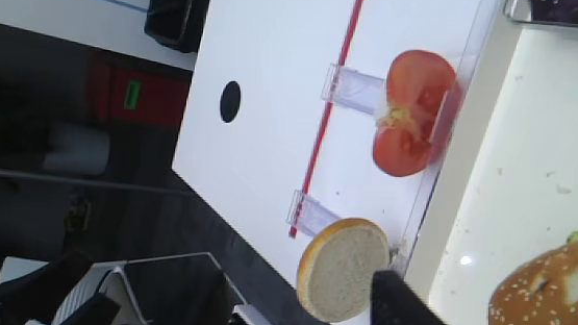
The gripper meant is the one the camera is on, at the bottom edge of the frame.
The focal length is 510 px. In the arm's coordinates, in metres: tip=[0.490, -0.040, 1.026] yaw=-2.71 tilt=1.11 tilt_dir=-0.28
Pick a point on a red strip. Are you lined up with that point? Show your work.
Red strip: pixel (353, 22)
Spot straight below the gripper: right of the image
Offset right in the image ≈ -0.249 m
Offset up in the image ≈ 0.269 m
Image right, in the arm's axes = (cos(yaw), sin(yaw)) = (cos(-2.71), sin(-2.71)) = (-0.908, -0.418)
Image up, in the arm's axes = (-sin(yaw), cos(yaw)) = (0.418, -0.908)
Move = offset right × image right + offset up × image up = -0.249 × (-0.908, -0.418) + 0.269 × (0.418, -0.908) = (0.339, -0.140) m
New position = tip + move = (0.490, -0.040) + (0.339, -0.140) = (0.829, -0.180) m
Length of the move = √(0.339² + (-0.140)²) = 0.367 m
Lined up (within 0.02 m)? 0.367 ≥ 0.02, so no
